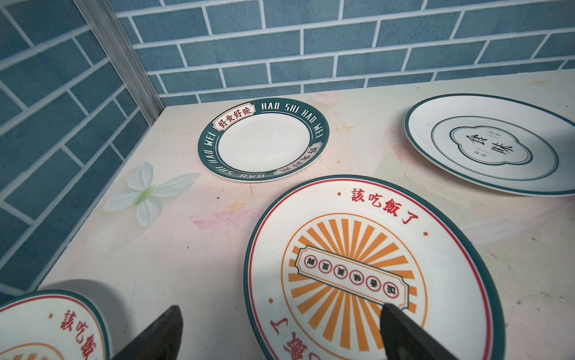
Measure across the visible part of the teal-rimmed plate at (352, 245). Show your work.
Physical size: about 18.5 cm
Edge pixels: (244, 267), (485, 267)
Size in the image = 485 - 244 = 241 px
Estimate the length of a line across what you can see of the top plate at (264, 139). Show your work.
Physical size: about 18.4 cm
Edge pixels: (198, 153), (328, 126)
Size in the image = sqrt((328 - 198)^2 + (153 - 126)^2) = 133 px
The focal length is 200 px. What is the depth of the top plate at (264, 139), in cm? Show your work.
Distance = focal length * physical size / size in the image = 200 * 18.4 / 133 = 27.7 cm
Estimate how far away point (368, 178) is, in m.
0.21
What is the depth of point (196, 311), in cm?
16.8
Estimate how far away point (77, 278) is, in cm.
19.9
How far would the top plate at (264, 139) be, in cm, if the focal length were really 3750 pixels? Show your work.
Distance = focal length * physical size / size in the image = 3750 * 18.4 / 133 = 518.8 cm
